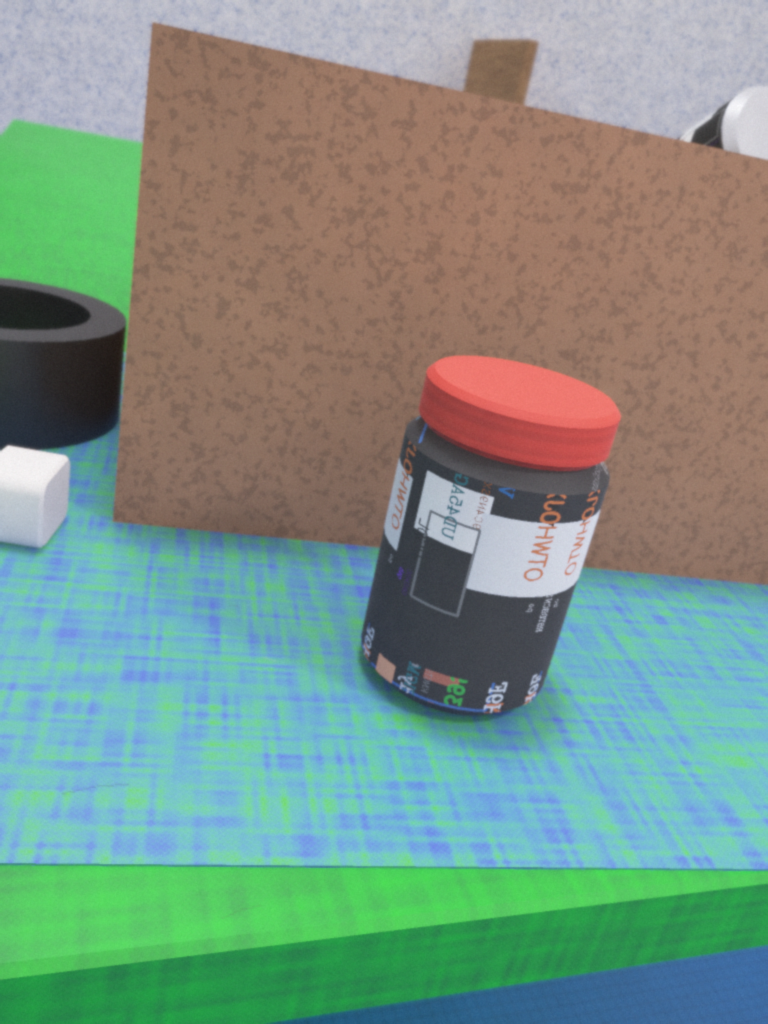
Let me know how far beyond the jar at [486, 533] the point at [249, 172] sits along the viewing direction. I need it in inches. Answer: It's 2.1 inches farther away.
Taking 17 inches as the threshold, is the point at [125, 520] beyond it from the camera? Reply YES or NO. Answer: NO.
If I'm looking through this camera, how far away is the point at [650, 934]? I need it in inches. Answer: Estimated at 9.0 inches.
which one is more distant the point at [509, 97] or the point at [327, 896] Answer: I think the point at [509, 97].
